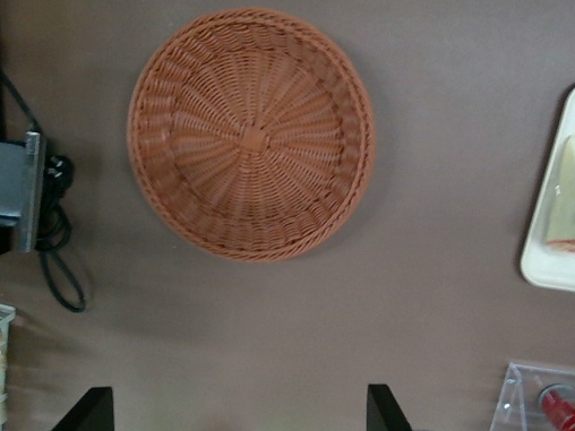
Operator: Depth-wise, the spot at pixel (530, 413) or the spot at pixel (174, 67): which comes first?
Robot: the spot at pixel (174, 67)
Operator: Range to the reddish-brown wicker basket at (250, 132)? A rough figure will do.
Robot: about 55 centimeters
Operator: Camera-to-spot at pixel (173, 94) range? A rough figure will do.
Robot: about 55 centimeters
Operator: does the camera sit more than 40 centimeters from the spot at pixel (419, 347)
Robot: yes
